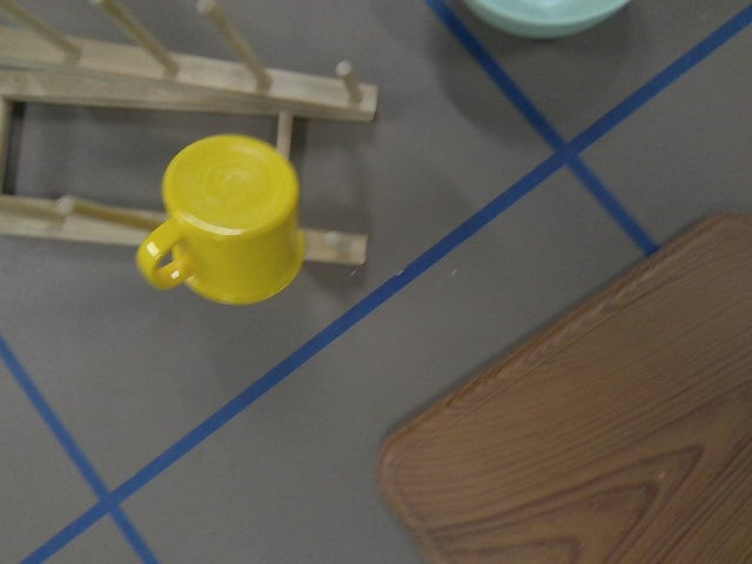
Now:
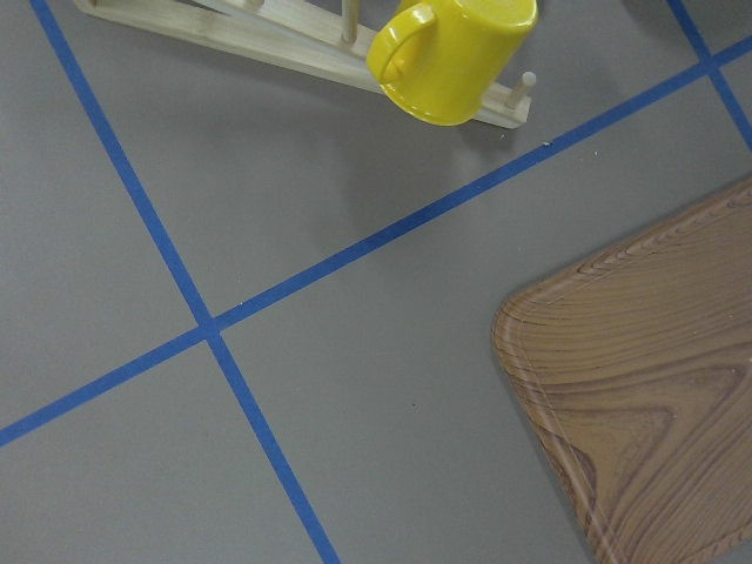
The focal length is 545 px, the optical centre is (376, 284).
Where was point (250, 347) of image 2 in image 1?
[146, 518]
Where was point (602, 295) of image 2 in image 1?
[475, 427]
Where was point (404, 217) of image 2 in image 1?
[270, 371]
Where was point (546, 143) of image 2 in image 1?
[400, 272]
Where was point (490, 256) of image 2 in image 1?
[360, 397]
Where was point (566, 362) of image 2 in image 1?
[448, 503]
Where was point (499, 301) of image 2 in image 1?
[377, 442]
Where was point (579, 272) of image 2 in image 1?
[449, 405]
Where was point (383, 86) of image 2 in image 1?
[188, 280]
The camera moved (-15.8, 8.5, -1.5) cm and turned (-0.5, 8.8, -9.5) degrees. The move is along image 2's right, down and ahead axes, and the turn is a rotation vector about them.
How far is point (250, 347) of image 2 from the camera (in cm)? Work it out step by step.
Match in image 1: (146, 518)
Lens distortion: small
Corrected for the turn = (146, 518) rotated by (0.5, -8.8, 9.5) degrees = (1, 481)
Parallax in x = 1 - 250 = -249 px
Pixels from centre = 1 - 376 = -375 px
Depth = (focal length * move right - pixels from centre * move ahead) / parallax = (545 * (-15.8) - (-375) * (-1.5)) / (-249) = (-8611 - 562.5) / (-249) = -9173.5 / (-249) = 36.8 cm
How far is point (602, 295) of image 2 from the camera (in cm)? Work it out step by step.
Match in image 1: (475, 427)
Lens distortion: small
Corrected for the turn = (475, 427) rotated by (0.5, -8.8, 9.5) degrees = (366, 427)
Parallax in x = 366 - 602 = -236 px
Pixels from centre = 366 - 376 = -10 px
Depth = (focal length * move right - pixels from centre * move ahead) / parallax = (545 * (-15.8) - (-10) * (-1.5)) / (-236) = (-8611 - 15) / (-236) = -8626 / (-236) = 36.6 cm
